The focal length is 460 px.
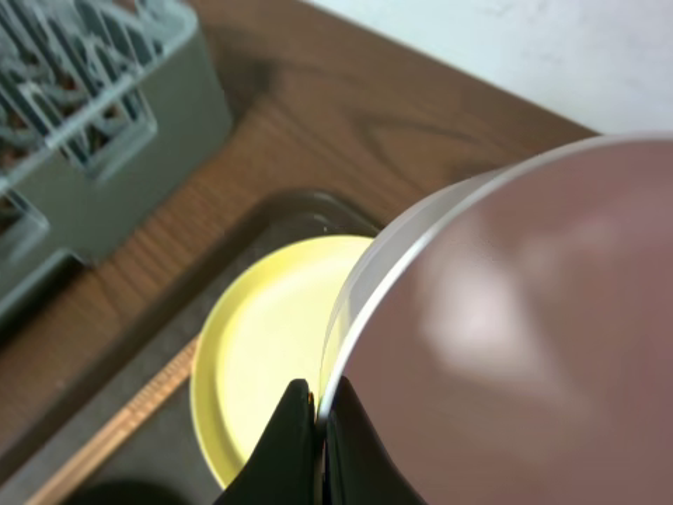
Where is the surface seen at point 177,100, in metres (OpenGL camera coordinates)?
(-0.111, 0.106, -0.310)

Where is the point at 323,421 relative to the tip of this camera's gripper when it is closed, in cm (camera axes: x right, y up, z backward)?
(0.3, 0.6, 1.7)

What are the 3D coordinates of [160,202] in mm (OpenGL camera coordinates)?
(-139, 39, -350)

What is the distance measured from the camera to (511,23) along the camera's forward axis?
36.3cm

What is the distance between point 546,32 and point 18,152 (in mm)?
425

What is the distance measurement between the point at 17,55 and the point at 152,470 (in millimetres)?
376

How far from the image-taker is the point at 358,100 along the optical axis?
15.86 inches

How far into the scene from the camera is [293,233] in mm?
338

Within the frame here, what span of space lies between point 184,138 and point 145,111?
42mm

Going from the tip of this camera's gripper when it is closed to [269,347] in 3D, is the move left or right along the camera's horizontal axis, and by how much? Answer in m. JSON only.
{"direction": "left", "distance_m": 0.037}

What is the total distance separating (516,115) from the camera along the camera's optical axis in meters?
0.398

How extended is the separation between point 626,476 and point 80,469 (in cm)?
27.2

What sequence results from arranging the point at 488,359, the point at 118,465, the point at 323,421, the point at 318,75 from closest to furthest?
the point at 323,421, the point at 488,359, the point at 118,465, the point at 318,75

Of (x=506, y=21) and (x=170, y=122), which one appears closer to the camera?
(x=170, y=122)

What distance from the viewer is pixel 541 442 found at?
0.451 feet

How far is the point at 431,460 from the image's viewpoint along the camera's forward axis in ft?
0.424

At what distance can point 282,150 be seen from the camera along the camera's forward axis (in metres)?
0.376

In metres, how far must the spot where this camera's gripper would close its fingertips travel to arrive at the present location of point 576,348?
0.088

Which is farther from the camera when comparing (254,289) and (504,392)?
(254,289)

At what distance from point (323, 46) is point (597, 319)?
37.9 cm

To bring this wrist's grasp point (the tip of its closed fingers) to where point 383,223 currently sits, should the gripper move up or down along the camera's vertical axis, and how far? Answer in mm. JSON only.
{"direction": "up", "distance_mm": 56}

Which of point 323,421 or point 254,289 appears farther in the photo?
point 254,289

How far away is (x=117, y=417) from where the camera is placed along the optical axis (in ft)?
0.892

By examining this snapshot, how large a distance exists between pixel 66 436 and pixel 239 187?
0.208m

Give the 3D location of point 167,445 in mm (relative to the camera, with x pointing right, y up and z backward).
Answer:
(-103, -117, -271)

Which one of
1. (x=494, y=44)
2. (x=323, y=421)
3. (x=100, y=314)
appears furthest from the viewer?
(x=494, y=44)

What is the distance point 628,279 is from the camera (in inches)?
5.04
